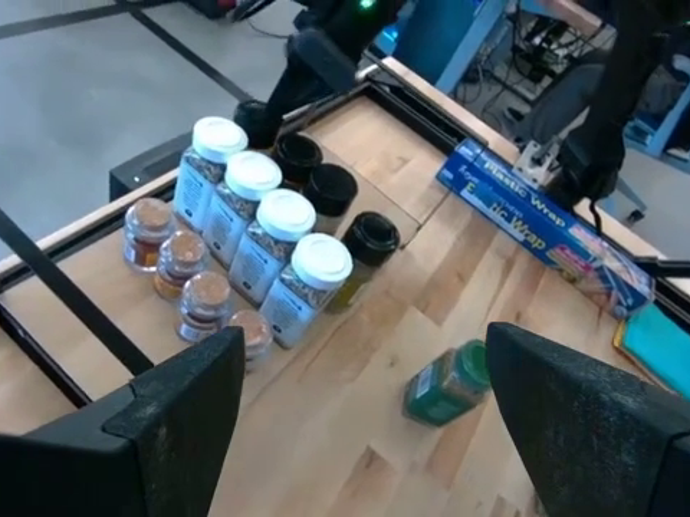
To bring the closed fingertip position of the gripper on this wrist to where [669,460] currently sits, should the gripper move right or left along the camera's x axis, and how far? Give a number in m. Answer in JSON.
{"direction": "right", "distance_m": 0.036}

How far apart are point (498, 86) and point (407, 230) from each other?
9.660 ft

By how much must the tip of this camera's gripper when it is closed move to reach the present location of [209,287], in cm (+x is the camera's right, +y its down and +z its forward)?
(-10.8, 0.3, 24.1)

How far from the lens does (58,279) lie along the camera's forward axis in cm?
23.1

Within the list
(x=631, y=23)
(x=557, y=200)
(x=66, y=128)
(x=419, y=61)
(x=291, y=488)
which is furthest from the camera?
(x=419, y=61)

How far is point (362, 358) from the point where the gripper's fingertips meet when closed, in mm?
395

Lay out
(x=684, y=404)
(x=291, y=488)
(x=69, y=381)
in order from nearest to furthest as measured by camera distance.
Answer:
(x=684, y=404) < (x=69, y=381) < (x=291, y=488)

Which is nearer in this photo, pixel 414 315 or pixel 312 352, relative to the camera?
pixel 312 352

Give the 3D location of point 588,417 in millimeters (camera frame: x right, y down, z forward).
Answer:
(37, 24, 72)

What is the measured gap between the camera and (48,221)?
136.1cm

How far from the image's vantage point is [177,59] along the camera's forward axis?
2.096 meters

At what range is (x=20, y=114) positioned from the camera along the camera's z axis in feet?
5.129

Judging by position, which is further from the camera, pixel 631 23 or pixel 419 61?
pixel 419 61

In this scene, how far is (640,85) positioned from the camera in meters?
0.575

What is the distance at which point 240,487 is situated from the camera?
0.374 m

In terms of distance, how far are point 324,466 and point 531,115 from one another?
256.4 centimetres

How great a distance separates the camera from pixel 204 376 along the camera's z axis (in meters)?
0.078

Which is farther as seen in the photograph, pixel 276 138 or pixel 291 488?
pixel 276 138

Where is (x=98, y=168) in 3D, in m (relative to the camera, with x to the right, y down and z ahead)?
(-0.851, -0.310, 1.556)

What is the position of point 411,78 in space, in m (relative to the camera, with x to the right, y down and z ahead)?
(0.128, -0.349, 0.912)

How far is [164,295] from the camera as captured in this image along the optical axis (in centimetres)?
38.8

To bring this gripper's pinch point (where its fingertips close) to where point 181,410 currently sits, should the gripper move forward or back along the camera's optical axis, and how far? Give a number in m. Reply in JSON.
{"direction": "back", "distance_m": 0.040}

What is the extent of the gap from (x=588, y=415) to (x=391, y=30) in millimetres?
2913

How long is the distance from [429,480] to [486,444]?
8.6 cm

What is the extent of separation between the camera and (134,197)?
1.588ft

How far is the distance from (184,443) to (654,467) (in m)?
0.065

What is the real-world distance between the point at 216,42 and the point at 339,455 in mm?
2350
